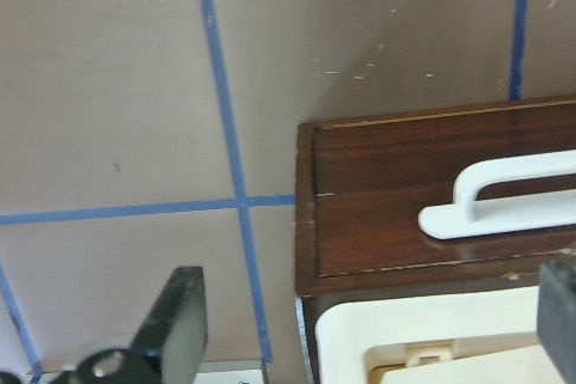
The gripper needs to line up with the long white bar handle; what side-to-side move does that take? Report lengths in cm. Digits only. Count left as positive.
-5.8

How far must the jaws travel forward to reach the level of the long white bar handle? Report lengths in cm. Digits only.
14.7

